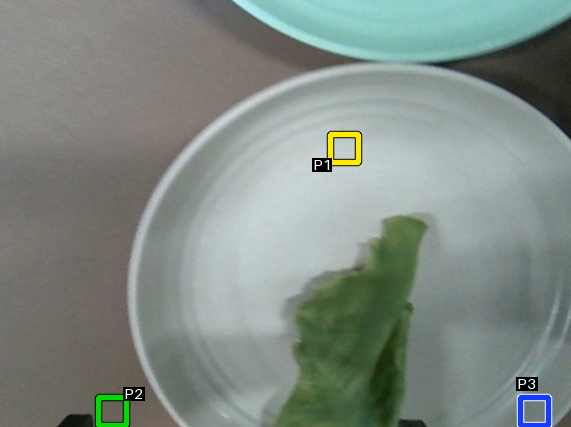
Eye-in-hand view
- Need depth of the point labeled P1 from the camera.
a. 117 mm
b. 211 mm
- b
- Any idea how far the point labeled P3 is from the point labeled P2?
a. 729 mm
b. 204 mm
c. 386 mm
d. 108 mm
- b
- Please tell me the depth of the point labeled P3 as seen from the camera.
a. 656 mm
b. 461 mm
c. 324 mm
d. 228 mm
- d
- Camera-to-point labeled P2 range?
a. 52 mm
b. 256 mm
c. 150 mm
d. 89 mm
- b
